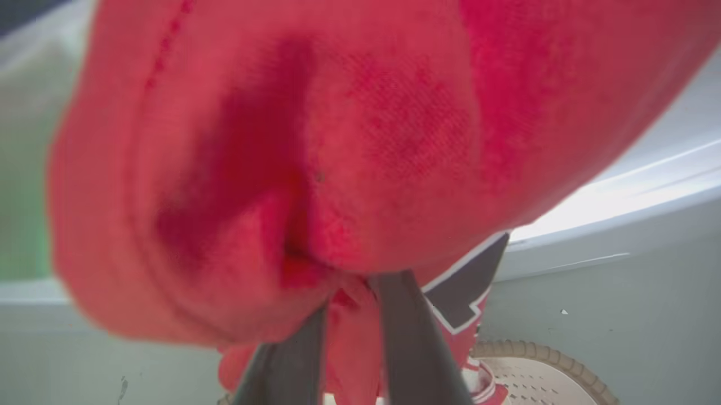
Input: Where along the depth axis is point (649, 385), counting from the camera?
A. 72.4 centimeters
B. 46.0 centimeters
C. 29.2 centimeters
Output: C
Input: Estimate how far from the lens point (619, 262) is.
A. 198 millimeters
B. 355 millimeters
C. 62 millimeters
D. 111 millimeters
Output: B
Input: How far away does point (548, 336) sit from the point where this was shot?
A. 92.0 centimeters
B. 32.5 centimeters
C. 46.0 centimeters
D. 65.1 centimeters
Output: B
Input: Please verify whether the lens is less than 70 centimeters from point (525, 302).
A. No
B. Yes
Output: B
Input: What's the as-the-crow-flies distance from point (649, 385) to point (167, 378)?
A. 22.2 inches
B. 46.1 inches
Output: A
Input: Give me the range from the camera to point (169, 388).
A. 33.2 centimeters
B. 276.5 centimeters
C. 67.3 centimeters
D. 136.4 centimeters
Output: A
